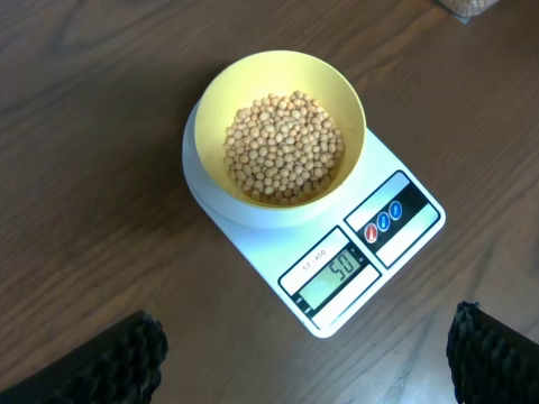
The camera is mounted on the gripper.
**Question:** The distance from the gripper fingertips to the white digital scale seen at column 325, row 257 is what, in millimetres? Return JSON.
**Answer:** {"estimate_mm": 202}

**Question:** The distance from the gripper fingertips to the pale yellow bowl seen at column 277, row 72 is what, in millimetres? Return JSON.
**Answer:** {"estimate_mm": 230}

